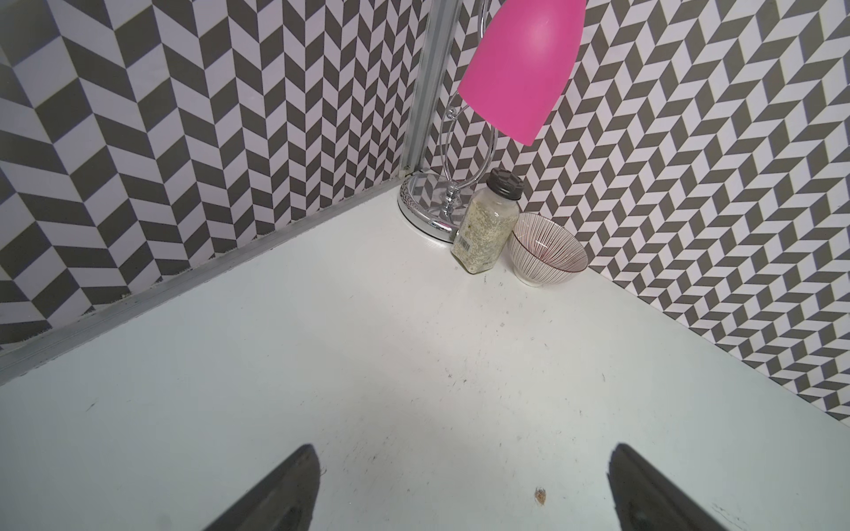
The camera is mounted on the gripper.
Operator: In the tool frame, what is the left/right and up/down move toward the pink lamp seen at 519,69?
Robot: 2.0 in to the right and 5.1 in up
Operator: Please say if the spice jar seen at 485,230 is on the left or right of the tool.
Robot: Right
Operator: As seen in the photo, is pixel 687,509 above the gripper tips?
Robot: No
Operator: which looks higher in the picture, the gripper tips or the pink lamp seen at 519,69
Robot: The pink lamp seen at 519,69
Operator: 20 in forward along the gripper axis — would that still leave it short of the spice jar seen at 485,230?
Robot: No
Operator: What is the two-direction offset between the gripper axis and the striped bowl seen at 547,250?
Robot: 5.3 in to the right and 2.3 in down
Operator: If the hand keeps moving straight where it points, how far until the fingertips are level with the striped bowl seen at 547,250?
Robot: 13.9 in
